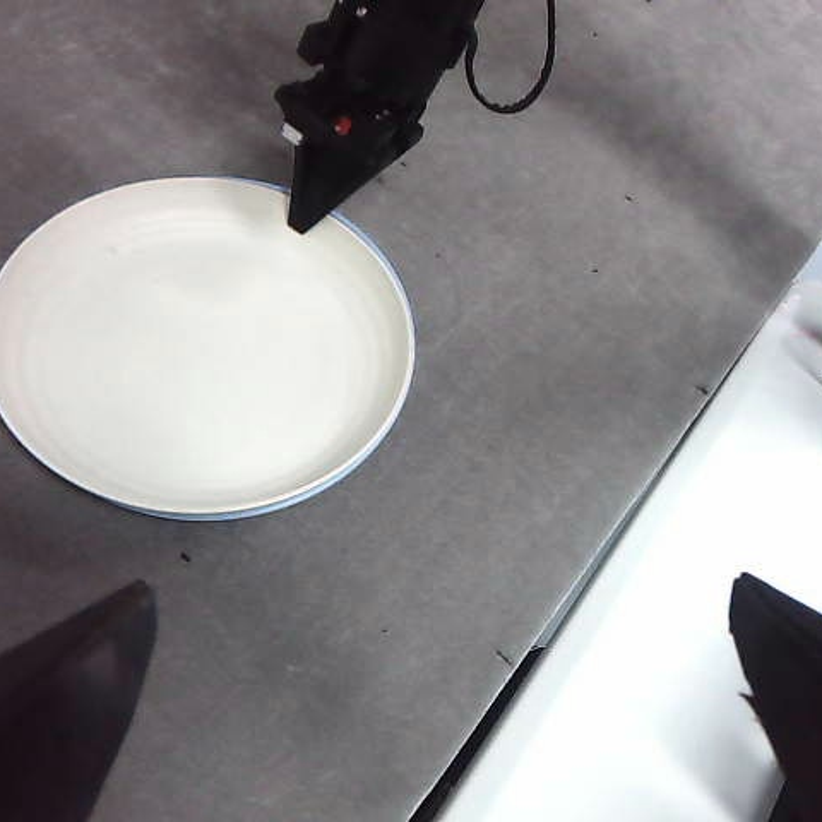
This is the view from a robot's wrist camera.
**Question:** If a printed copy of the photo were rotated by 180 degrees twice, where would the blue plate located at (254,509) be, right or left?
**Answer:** Left.

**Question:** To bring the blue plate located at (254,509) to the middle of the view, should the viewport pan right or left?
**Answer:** Left.

